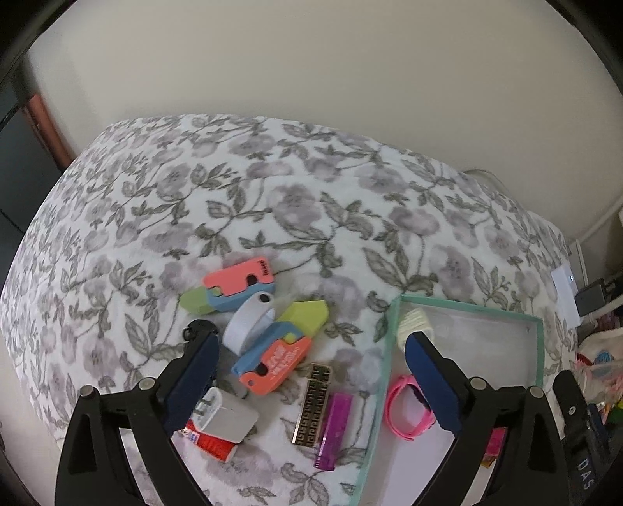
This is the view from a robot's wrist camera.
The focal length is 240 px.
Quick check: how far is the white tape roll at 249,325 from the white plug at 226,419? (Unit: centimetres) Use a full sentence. The distance separating the white tape roll at 249,325 and the white plug at 226,419 is roughly 8.4 centimeters.
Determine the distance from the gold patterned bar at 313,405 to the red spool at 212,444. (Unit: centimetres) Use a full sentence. The real-world distance between the gold patterned bar at 313,405 and the red spool at 212,444 is approximately 10.2 centimeters.
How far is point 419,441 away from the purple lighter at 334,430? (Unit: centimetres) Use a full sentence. The 3D distance between point 419,441 and the purple lighter at 334,430 comes to 9.2 centimeters.
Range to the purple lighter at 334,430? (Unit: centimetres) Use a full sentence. The camera's distance to the purple lighter at 334,430 comes out to 18.0 centimeters.
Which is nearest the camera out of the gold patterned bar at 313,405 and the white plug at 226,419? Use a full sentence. Of the gold patterned bar at 313,405 and the white plug at 226,419, the lower depth value goes to the white plug.
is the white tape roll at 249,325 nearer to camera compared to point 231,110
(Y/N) Y
